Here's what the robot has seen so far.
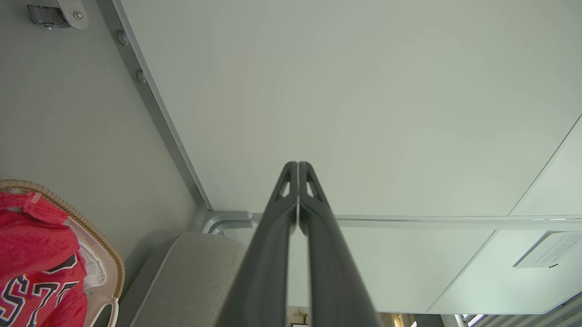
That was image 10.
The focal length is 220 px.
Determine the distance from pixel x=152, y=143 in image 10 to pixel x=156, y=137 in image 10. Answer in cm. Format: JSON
{"estimate_cm": 2.7}

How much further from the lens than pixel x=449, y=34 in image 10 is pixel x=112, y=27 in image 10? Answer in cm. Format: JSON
{"estimate_cm": 8.7}

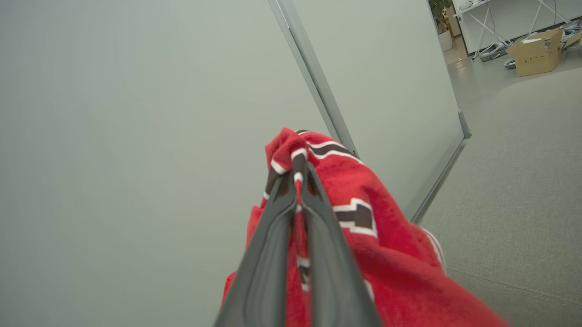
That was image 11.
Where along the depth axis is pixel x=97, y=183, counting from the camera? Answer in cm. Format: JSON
{"estimate_cm": 35.2}

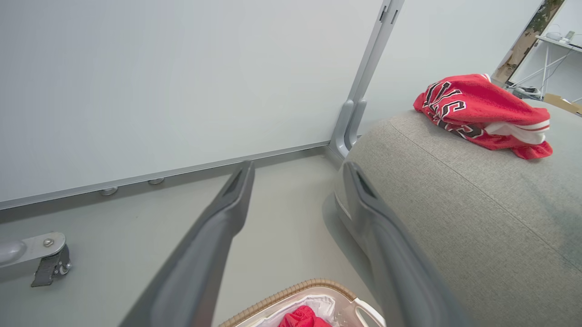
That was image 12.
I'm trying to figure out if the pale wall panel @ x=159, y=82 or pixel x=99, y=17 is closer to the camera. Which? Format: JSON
{"estimate": "pixel x=99, y=17"}

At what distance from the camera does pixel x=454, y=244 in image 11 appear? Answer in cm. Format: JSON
{"estimate_cm": 44.0}

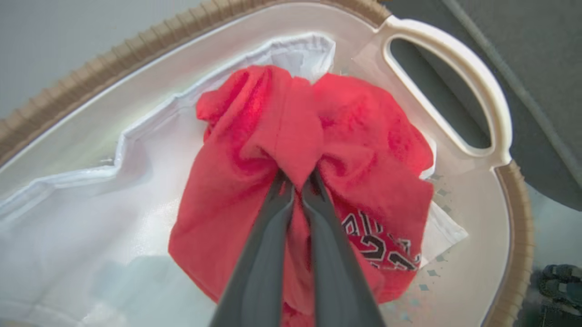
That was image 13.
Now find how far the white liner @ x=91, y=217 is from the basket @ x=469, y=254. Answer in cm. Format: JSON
{"estimate_cm": 24.8}

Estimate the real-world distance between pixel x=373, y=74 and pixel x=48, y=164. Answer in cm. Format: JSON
{"estimate_cm": 19.4}

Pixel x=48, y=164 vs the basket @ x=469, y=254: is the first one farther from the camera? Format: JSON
{"estimate": false}

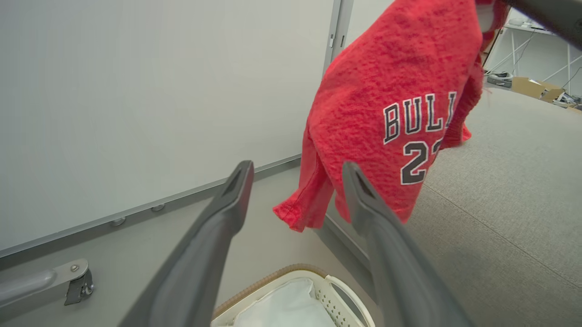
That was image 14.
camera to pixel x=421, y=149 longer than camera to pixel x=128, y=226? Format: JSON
{"estimate": false}

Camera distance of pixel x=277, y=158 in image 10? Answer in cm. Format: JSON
{"estimate_cm": 71.4}

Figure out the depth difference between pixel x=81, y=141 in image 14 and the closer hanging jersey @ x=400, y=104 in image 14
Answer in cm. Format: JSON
{"estimate_cm": 29.1}

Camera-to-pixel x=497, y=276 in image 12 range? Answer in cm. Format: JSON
{"estimate_cm": 27.1}

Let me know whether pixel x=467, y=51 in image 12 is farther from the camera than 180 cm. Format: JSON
{"estimate": false}

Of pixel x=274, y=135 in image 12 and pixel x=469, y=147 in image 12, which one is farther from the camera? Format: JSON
{"estimate": "pixel x=274, y=135 in image 12"}

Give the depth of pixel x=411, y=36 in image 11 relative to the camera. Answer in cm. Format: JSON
{"estimate_cm": 96.9}

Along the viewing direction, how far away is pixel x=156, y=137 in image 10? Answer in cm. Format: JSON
{"estimate_cm": 69.4}

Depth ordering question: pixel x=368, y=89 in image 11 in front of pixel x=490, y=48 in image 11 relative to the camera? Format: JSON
{"estimate": true}

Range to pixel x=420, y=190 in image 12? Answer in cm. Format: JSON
{"estimate_cm": 35.0}

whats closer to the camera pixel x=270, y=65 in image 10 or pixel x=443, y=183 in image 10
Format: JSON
{"estimate": "pixel x=270, y=65 in image 10"}

